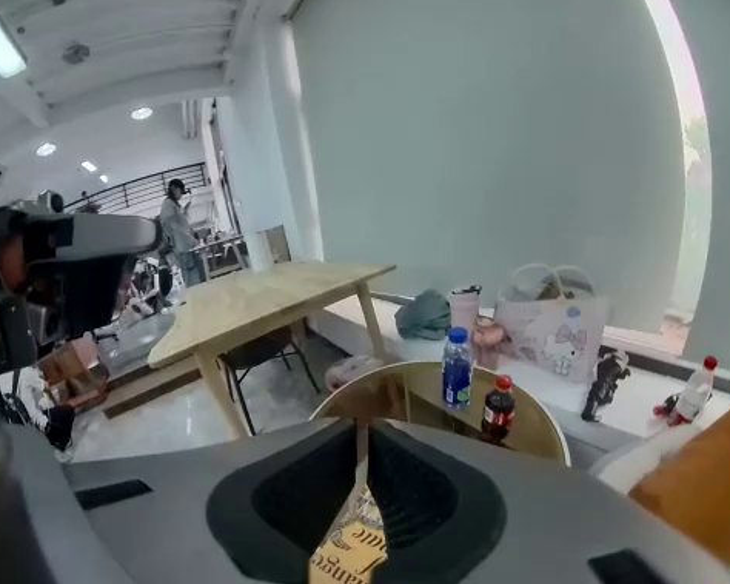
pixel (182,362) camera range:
1.73 metres
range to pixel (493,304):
0.83 metres
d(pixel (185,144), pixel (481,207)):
6.08 metres
